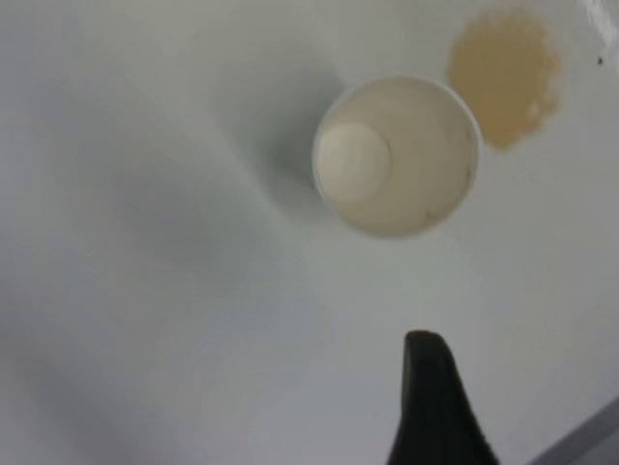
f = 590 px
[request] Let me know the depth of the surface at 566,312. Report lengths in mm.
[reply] The depth is 467 millimeters.
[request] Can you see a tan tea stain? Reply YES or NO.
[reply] YES
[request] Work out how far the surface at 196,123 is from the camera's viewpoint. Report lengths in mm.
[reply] I'd say 410 millimeters.
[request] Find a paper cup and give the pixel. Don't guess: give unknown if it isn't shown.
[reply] 396,157
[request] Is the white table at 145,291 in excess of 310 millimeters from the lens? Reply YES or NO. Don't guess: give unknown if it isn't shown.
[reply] YES
